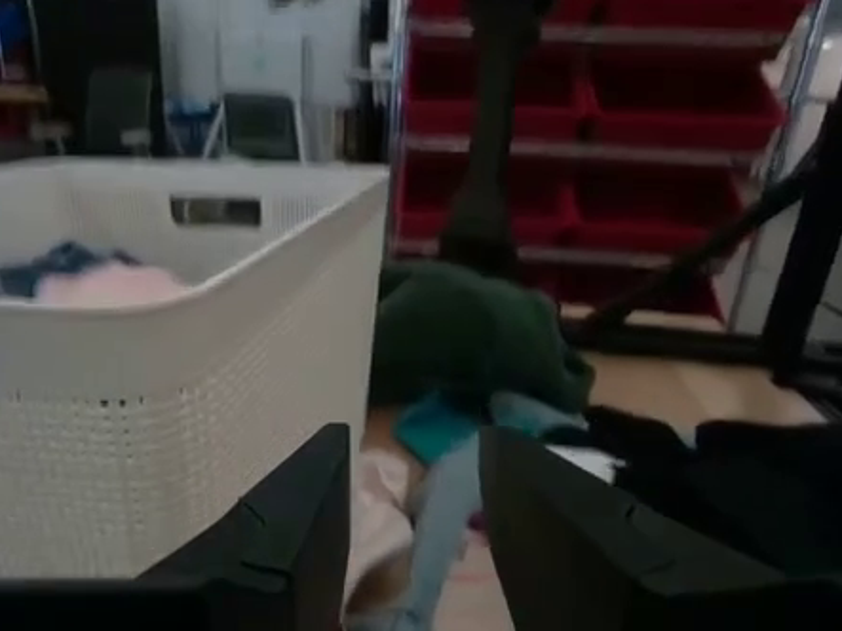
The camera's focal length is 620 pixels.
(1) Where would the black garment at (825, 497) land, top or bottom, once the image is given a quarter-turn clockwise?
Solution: Bottom.
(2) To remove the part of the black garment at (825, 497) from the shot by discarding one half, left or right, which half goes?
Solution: Right.
